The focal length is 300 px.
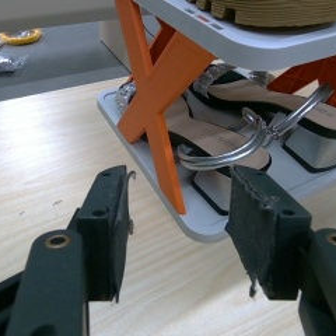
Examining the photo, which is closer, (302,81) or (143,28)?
(143,28)

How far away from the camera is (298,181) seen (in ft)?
1.033

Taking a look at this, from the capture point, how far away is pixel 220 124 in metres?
0.381

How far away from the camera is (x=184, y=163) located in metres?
0.243

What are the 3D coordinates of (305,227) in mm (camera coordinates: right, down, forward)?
(34, 15, 76)

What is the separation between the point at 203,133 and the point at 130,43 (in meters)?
0.104

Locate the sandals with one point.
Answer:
[251,119]

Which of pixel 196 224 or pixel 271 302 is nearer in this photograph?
pixel 271 302

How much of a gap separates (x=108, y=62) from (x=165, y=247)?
74.39 inches

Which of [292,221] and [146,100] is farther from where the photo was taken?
[146,100]

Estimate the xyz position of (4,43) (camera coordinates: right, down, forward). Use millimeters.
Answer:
(-1131, -860, 2029)

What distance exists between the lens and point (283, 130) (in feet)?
0.978

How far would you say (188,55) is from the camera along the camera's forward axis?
0.194 m

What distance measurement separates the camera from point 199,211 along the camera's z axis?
0.910 ft

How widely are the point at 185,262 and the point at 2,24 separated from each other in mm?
1527

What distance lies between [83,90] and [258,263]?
0.404 metres

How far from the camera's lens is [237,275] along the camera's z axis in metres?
0.246

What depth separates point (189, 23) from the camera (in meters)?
0.178
